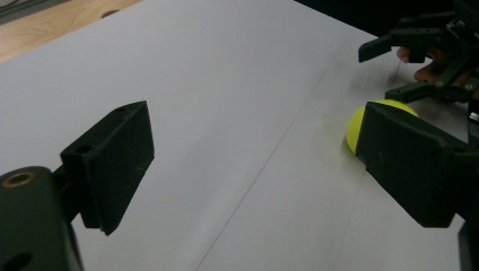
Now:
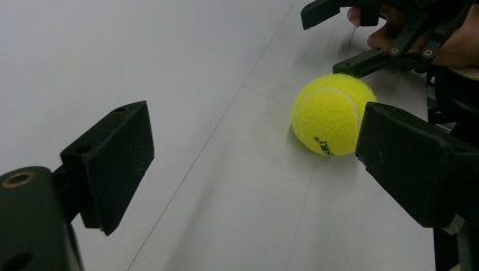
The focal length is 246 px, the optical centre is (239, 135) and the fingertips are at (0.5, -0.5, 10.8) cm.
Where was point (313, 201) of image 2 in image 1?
[362, 201]
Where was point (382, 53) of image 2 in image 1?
[428, 84]
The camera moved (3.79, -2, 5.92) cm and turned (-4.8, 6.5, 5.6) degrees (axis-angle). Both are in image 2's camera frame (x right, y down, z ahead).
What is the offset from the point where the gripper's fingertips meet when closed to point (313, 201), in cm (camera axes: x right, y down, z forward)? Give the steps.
Same point in image 1: (362, 201)
Lens distortion: small
Corrected for the turn = (362, 201) rotated by (4.8, -6.5, -5.6) degrees = (332, 167)
Parallax in y = 167 - 201 = -34 px
Pixels from centre = 167 - 135 = 32 px
Depth = (focal length · move down - pixels from centre · move ahead) / parallax = (246 · (-2) - 32 · 5.92) / (-34) = (-492 - 189.44) / (-34) = -681.44 / (-34) = 20.0 cm
Right of the camera = (x - centre x) · depth / focal length = (313 - 239) · 20.0 / 246 = 6.0 cm
Down from the camera = (y - centre y) · depth / focal length = (201 - 135) · 20.0 / 246 = 5.4 cm
Offset = (right, down, depth) - fingertips = (6.0, 5.4, 20.0) - (0.5, -0.5, 10.8) = (5.5, 5.9, 9.2) cm
Between the fingers? no
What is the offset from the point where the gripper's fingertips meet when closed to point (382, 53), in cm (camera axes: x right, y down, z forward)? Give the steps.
Same point in image 1: (428, 84)
Lens distortion: small
Corrected for the turn = (428, 84) rotated by (4.8, -6.5, -5.6) degrees = (384, 51)
Parallax in x = 384 - 382 = 2 px, too small to triangulate
Depth ≈ 20.4 cm
Right of the camera ≈ 12.0 cm
Down from the camera ≈ -6.9 cm
Offset = (right, down, depth) - fingertips = (12.0, -6.9, 20.4) - (0.5, -0.5, 10.8) = (11.5, -6.4, 9.6) cm
Between the fingers? no
